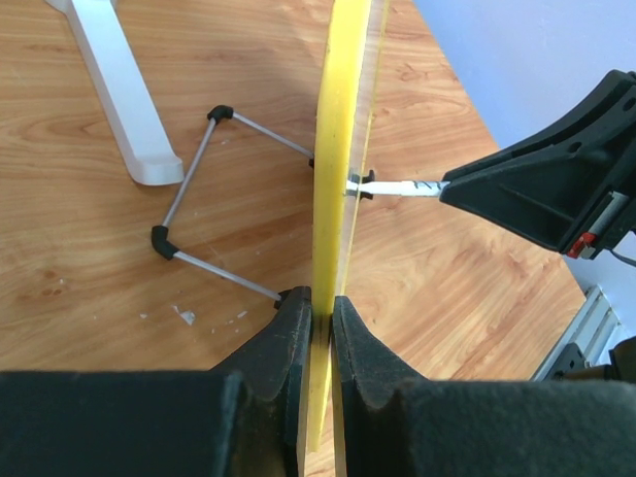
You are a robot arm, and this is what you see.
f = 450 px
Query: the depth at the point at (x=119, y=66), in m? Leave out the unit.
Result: 0.327
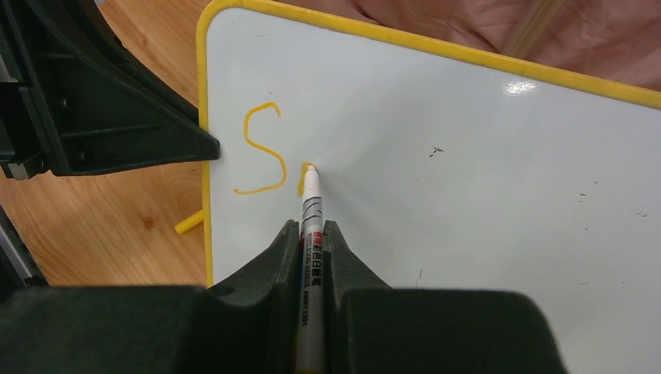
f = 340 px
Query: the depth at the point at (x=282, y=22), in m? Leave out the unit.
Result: 0.159
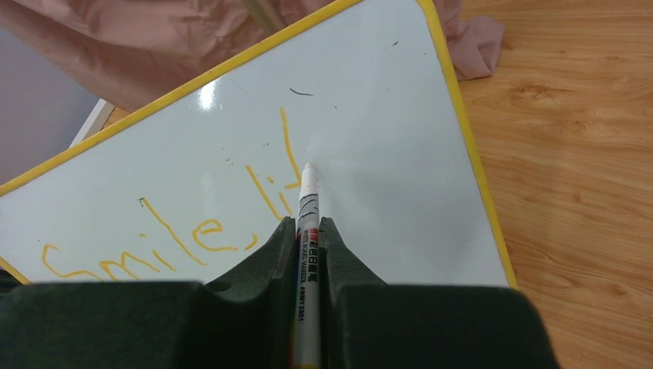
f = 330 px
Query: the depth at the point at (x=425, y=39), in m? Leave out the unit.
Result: 0.157
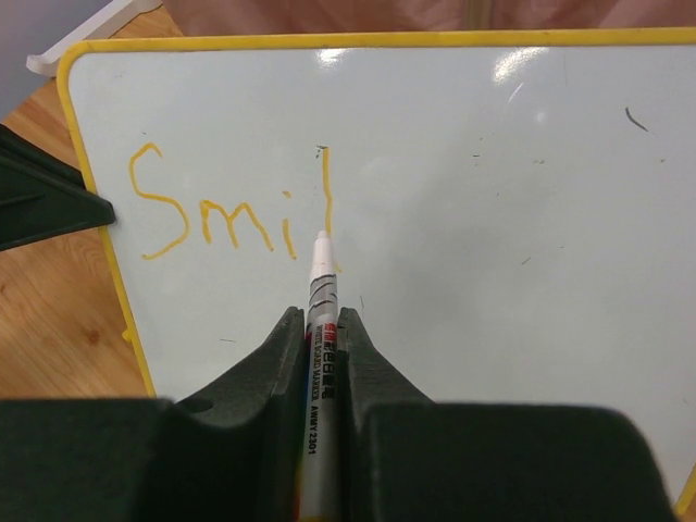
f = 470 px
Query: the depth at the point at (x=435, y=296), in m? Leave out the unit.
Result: 0.246
